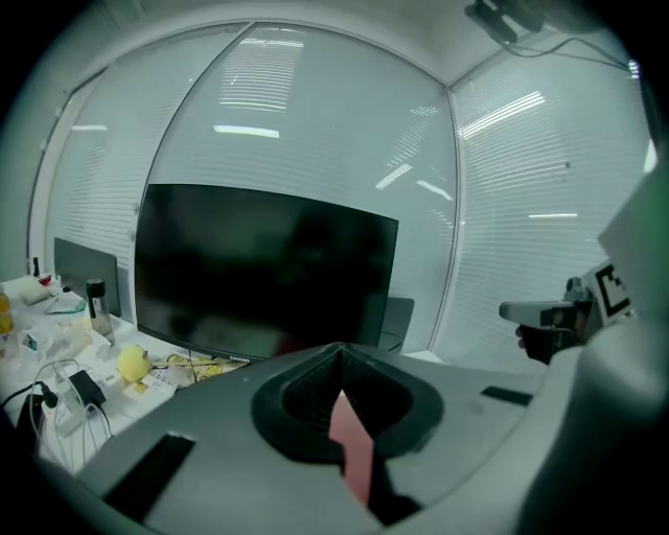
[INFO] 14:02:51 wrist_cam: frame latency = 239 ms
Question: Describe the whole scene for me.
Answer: This is a wide, fisheye view of an indoor room with glass panels and pale blinds, which show reflections of ceiling lights. A large dark screen stands in the middle, and a cluttered white table with cables, a yellow object and a dark-topped bottle is on the left. Grey equipment fills the foreground, with a pink pointed piece near the centre and part of a mechanical device on the right.

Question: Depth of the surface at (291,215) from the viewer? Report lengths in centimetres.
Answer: 29.2 cm

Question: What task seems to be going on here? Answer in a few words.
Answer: Unclear; no object is visibly being handled.

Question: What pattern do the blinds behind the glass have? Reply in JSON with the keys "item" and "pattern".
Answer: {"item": "blinds", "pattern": "thin horizontal stripes"}

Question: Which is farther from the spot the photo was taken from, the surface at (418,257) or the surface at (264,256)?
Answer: The surface at (418,257)

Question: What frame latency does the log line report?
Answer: The log line reports a frame latency of 239 ms.

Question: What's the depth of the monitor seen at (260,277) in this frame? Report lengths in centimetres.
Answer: 28.8 cm

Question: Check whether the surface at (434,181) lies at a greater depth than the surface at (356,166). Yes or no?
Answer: Yes

